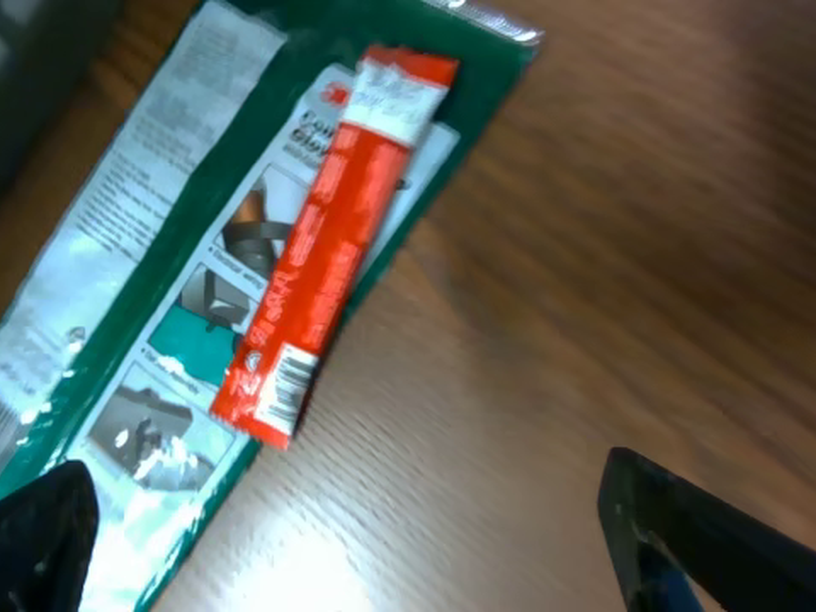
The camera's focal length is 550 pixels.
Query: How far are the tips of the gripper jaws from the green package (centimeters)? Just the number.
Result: 16.5
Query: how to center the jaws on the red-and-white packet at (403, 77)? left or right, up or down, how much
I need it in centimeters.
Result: right: 2.4, up: 6.3
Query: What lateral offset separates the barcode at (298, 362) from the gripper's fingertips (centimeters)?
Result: left: 1.5
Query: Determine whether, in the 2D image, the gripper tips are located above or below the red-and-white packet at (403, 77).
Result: below
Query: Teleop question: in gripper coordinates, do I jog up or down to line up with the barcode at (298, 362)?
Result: down
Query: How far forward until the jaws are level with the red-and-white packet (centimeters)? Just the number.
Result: 14.5
